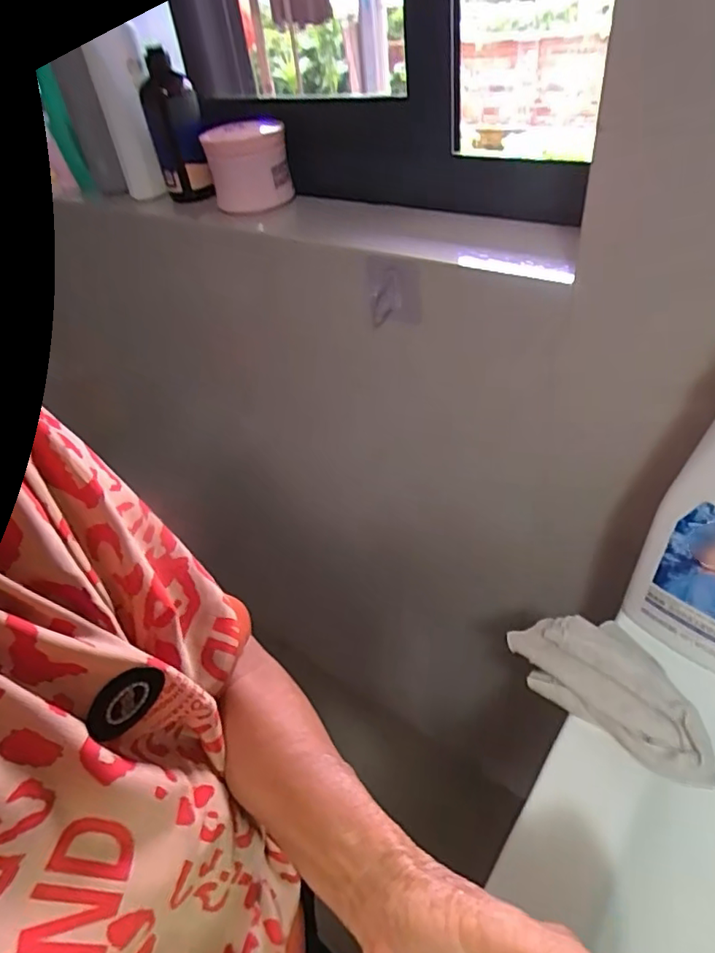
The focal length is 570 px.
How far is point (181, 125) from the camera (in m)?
0.713
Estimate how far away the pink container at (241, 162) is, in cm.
72.1
